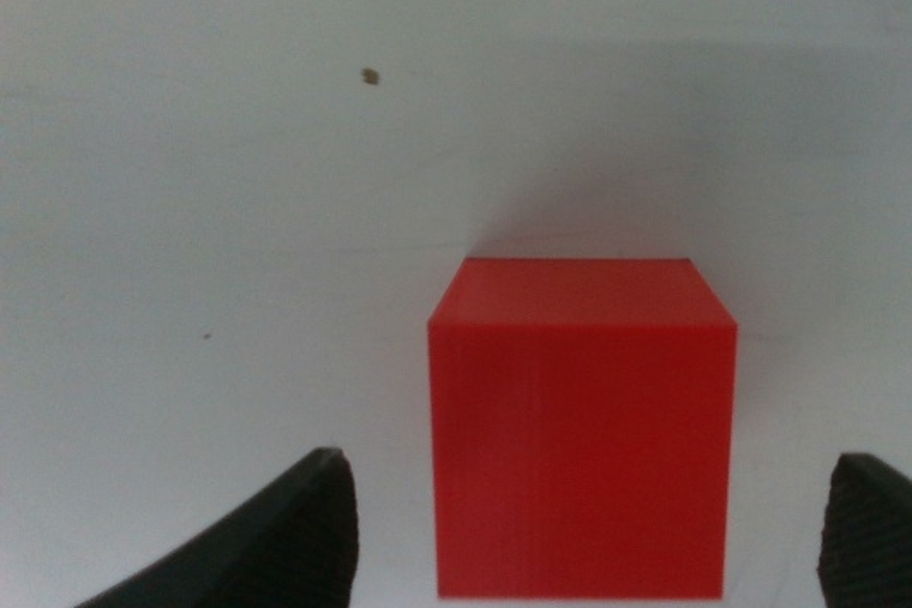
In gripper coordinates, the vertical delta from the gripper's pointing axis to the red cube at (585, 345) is 2.3 centimetres up.
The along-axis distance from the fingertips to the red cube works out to 1.1 centimetres.
